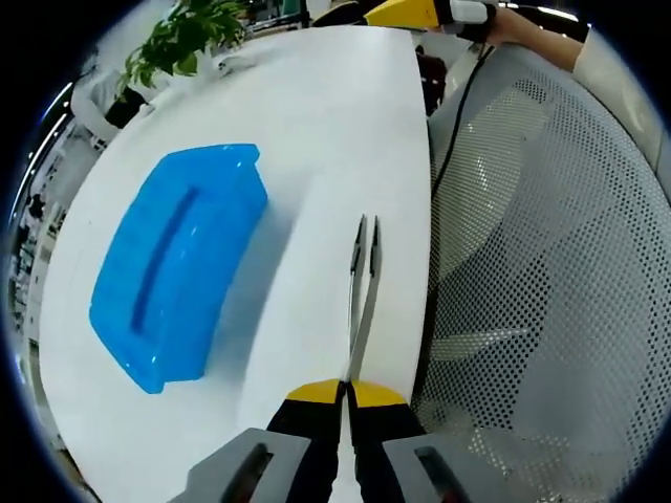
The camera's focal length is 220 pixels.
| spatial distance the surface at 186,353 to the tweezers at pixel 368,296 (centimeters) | 12.2 |
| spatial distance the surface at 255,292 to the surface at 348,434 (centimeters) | 11.1 |
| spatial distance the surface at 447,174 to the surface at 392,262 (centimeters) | 12.3 |
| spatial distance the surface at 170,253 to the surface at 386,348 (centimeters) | 19.6 |
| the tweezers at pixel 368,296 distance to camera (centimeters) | 14.0 |
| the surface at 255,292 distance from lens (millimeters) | 142 |
